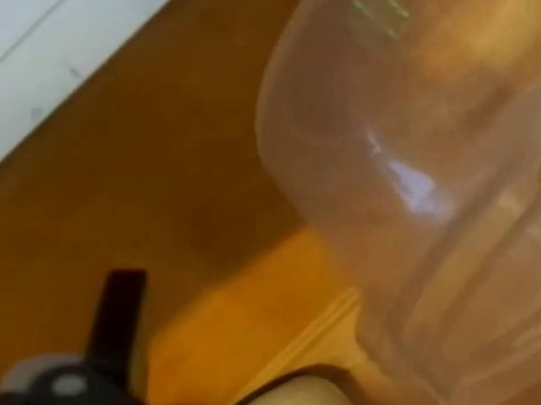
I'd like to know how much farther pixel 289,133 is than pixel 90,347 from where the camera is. 0.079 metres
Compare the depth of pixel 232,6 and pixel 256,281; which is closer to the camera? Pixel 232,6
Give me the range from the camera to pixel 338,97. 0.195 metres
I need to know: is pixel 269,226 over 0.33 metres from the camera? No
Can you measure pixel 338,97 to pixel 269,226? 0.066 metres
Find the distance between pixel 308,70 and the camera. 0.193 metres
